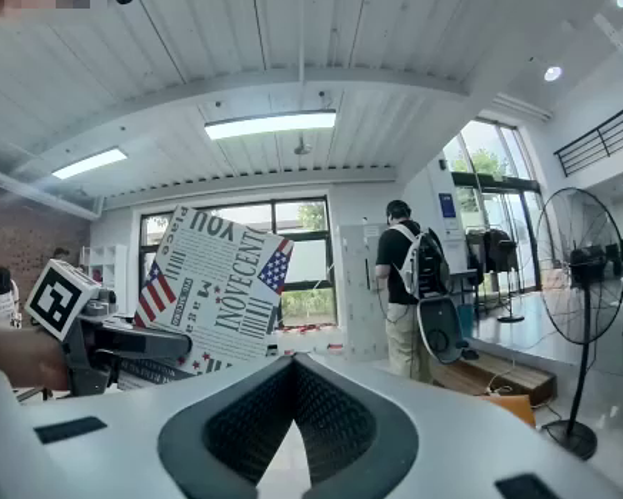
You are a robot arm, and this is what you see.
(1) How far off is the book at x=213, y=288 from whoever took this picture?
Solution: 0.25 meters
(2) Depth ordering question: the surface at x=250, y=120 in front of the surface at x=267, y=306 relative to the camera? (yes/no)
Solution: no
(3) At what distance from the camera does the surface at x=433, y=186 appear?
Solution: 3.67 meters
